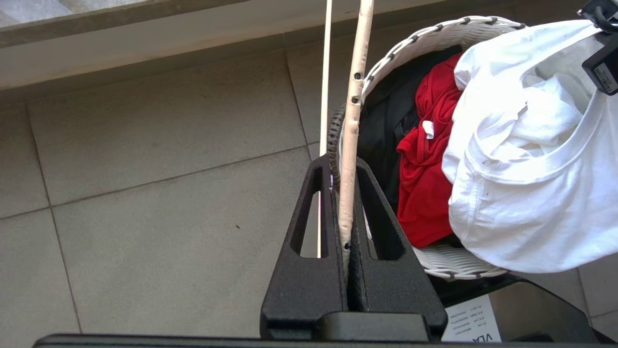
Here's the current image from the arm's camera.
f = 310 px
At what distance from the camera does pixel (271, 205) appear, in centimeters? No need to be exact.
79 centimeters.

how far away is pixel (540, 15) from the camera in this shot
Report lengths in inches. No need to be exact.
33 inches.

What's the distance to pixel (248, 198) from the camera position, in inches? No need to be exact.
31 inches.

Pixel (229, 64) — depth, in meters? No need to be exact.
0.81 meters.

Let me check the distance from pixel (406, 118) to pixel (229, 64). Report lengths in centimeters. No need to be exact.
53 centimeters.

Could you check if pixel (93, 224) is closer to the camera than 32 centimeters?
No.

